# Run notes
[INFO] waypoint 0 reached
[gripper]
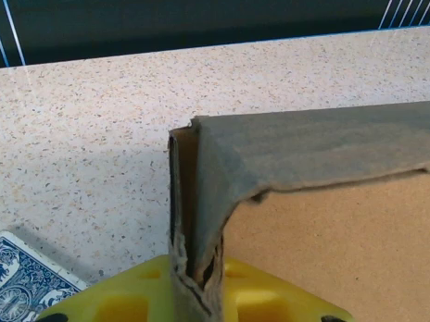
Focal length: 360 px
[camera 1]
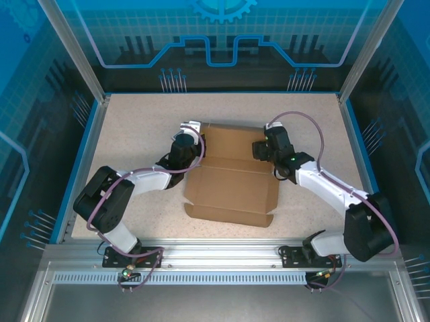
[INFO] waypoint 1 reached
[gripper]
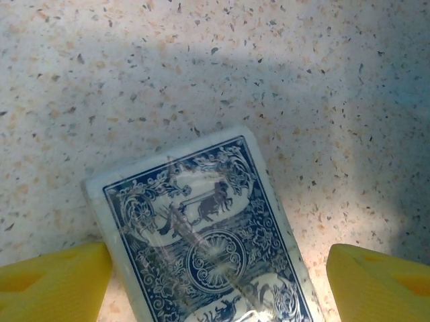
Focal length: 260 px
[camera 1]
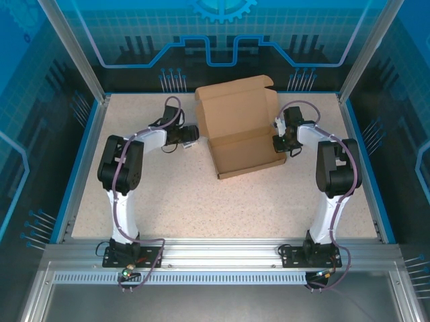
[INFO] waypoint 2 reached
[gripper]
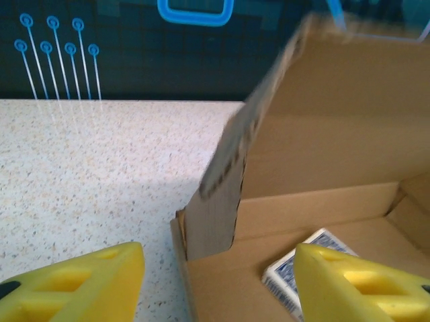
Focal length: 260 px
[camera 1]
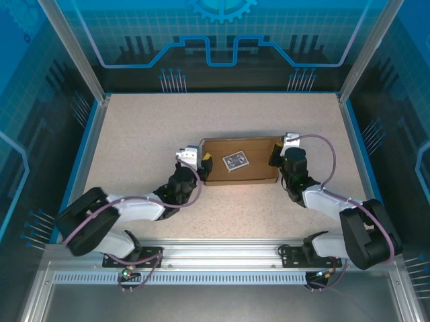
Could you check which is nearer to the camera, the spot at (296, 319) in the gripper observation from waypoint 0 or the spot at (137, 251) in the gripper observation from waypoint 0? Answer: the spot at (296, 319) in the gripper observation from waypoint 0
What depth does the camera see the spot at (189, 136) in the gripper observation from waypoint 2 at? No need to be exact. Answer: 43cm
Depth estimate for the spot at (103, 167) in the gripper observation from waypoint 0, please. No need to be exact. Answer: 30cm
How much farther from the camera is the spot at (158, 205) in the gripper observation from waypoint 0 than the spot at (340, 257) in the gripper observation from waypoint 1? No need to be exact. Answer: 20cm
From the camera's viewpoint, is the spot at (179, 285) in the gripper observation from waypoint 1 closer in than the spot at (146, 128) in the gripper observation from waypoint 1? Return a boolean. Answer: true
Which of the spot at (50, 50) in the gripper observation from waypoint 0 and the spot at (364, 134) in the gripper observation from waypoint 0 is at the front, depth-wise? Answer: the spot at (364, 134) in the gripper observation from waypoint 0
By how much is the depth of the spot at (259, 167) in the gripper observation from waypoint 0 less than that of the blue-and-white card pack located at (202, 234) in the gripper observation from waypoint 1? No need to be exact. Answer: 3cm
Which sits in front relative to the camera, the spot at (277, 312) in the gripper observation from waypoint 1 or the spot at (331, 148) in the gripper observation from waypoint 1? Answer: the spot at (277, 312) in the gripper observation from waypoint 1
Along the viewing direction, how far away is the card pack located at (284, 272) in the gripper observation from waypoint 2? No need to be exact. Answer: 24cm
